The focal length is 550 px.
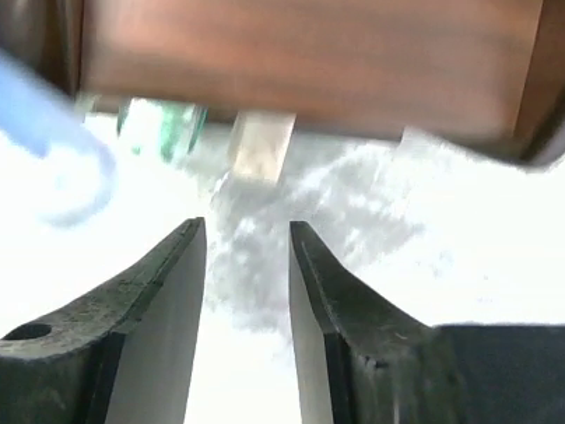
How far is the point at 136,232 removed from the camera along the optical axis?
0.563 ft

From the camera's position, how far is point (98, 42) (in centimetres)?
7.1

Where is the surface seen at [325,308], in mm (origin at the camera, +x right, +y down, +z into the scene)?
(7, 15, 89)

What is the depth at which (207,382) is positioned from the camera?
194 mm

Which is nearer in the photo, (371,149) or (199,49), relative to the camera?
(199,49)

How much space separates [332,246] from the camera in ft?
0.614

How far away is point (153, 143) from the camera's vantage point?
0.140 meters

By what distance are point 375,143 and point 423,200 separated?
0.027m

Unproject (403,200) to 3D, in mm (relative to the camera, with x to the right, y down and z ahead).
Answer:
(41, -4, 187)

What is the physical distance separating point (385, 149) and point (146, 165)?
0.251 ft

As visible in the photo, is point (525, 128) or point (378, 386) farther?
point (525, 128)

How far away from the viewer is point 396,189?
18.5 cm

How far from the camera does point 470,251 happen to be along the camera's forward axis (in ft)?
0.652

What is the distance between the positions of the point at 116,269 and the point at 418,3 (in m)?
0.129

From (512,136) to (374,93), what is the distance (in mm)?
25

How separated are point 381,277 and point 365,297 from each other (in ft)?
0.338

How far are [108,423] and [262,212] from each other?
0.118 meters

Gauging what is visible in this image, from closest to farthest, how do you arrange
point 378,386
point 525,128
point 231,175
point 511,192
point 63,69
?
point 378,386 → point 63,69 → point 525,128 → point 231,175 → point 511,192

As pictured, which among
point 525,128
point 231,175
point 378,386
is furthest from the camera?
point 231,175

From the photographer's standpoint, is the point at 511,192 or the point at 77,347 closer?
the point at 77,347

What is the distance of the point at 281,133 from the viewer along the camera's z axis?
0.129m

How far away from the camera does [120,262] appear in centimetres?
17.4

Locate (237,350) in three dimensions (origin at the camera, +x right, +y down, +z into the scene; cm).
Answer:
(-1.6, 4.7, 19.2)
